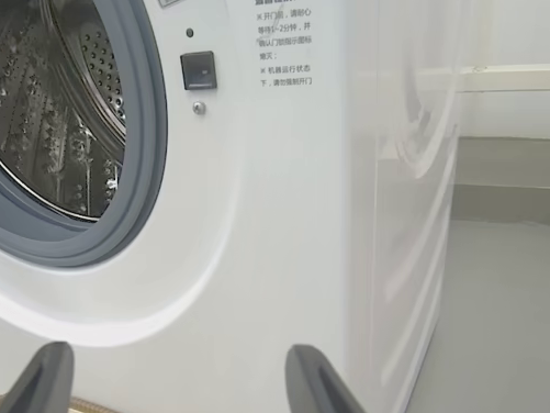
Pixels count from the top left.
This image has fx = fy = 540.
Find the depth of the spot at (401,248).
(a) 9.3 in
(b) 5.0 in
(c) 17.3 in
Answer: c
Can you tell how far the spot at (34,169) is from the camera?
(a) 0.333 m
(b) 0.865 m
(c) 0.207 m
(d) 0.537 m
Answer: d
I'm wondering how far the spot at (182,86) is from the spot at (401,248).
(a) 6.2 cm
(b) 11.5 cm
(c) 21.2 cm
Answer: c
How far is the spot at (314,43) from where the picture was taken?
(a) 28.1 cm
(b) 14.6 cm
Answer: a
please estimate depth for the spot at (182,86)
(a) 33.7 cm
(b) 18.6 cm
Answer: a
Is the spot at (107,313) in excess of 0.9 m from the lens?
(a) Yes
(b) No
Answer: b
